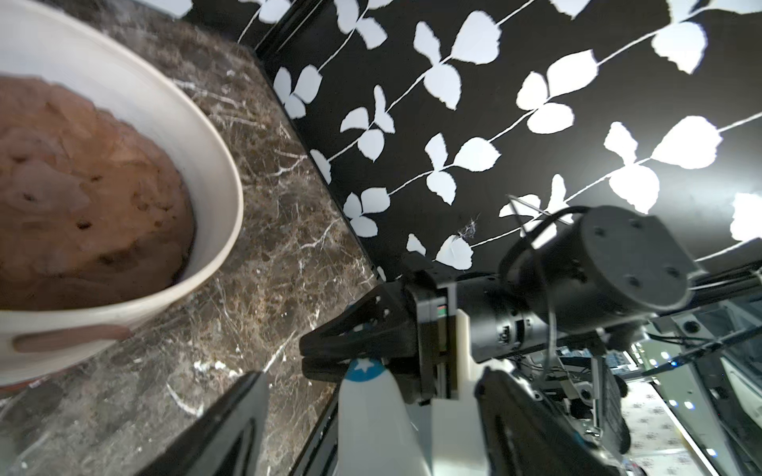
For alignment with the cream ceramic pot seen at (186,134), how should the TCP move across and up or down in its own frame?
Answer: In the end effector's frame, pointing the fingers straight at the cream ceramic pot seen at (186,134) calls for a shift of 17.5 cm left and 5.0 cm up.
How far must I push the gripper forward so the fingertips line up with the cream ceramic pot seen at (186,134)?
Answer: The cream ceramic pot seen at (186,134) is 19.8 cm ahead.
